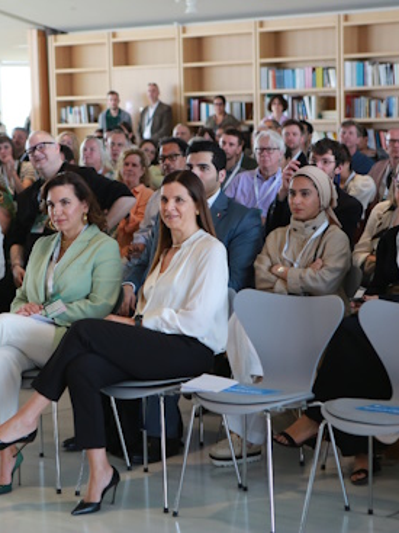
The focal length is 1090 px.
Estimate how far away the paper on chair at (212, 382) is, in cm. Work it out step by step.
Edges: (181, 384), (238, 382)
Real size ~ 21.4 cm
Apparent size = sqrt((238 - 181)**2 + (384 - 382)**2) = 57 px
Distance from the camera = focal length * real size / apparent size = 1090 * 21.4 / 57 = 409.2 cm
